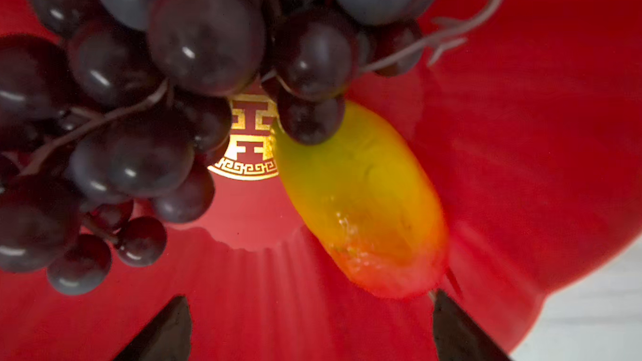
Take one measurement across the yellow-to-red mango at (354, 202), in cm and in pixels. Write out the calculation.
Physical size ≈ 3.9 cm
Edge pixels: (310, 231), (418, 161)
Size in pixels = √((418 − 310)² + (231 − 161)²) = 129 px
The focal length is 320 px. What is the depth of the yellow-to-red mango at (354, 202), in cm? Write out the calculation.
Depth = focal length × physical size / size in pixels = 320 × 3.9 / 129 = 9.7 cm
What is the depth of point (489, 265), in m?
0.122
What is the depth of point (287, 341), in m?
0.147
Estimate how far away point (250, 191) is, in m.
0.138
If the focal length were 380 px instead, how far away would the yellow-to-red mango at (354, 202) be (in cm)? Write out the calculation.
Depth = focal length × physical size / size in pixels = 380 × 3.9 / 129 = 11.5 cm
